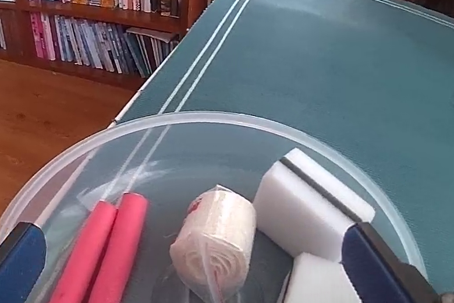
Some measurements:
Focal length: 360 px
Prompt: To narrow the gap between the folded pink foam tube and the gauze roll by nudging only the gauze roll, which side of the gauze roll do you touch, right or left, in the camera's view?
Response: Right

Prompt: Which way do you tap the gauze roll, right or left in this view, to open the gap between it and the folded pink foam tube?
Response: Right

